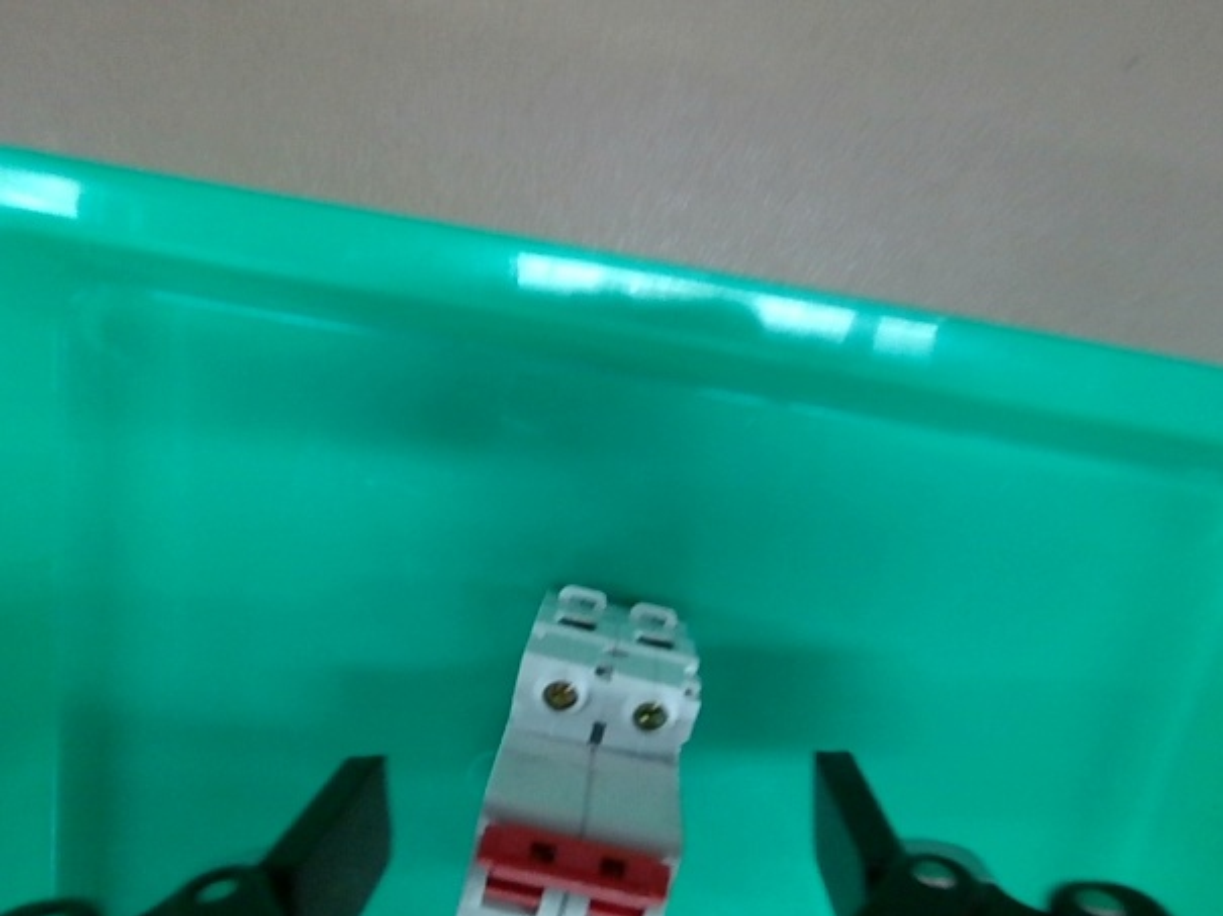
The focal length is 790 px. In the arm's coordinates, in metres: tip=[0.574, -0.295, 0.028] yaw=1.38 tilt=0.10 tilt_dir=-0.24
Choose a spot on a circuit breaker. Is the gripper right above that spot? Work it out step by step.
Circuit breaker: at (591, 807)
Spot straight below the gripper: (600, 773)
Error right in the image ≈ 0.000 m
Error up in the image ≈ 0.010 m, after correcting for the viewing angle (in raw pixels, the point is below the landing spot)
Image right, in the arm's axes = (cos(yaw), sin(yaw)) = (cos(1.38), sin(1.38)) = (0.190, 0.982)
Image up, in the arm's axes = (-sin(yaw), cos(yaw)) = (-0.982, 0.190)
Move = error right · image right + error up · image up = 0.000 · (0.190, 0.982) + 0.010 · (-0.982, 0.190) = (-0.010, 0.002) m
New position = tip + move = (0.574, -0.295) + (-0.010, 0.002) = (0.564, -0.293) m
Length of the move = √((-0.010)² + 0.002²) = 0.010 m
Lined up (within 0.02 m)? 0.010 < 0.02, so yes
